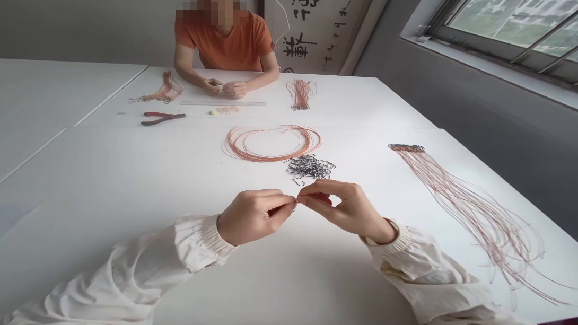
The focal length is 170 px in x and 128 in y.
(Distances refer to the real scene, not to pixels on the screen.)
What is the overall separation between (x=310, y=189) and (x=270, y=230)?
0.284 feet

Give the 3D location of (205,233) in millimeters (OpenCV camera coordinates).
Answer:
(-101, 114, 201)

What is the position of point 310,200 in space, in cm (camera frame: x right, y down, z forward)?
(3.1, 7.1, 23.8)

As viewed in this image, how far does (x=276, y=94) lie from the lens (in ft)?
2.327

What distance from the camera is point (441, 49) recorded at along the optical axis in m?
0.841

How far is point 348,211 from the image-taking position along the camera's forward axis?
21.2 cm

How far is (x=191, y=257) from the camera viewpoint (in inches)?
7.19

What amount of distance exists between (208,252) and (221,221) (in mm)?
43

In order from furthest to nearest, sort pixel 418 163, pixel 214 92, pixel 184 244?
pixel 214 92
pixel 418 163
pixel 184 244

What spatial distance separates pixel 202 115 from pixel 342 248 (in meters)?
0.622

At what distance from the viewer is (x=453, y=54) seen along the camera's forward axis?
2.618 ft

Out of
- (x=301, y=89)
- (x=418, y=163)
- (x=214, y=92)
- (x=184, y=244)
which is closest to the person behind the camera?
(x=184, y=244)

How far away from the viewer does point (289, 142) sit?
49.7 centimetres

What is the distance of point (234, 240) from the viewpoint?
0.204 m

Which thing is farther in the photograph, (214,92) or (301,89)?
(301,89)

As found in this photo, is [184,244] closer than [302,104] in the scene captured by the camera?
Yes

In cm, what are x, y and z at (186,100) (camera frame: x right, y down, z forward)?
(-37.9, -30.2, 60.9)

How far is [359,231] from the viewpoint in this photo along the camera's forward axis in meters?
0.210

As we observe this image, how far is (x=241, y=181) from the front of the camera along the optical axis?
1.288 ft

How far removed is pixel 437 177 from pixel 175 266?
634 mm

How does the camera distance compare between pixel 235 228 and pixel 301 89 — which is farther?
pixel 301 89

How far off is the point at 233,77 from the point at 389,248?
999 millimetres

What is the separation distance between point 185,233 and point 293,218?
197mm
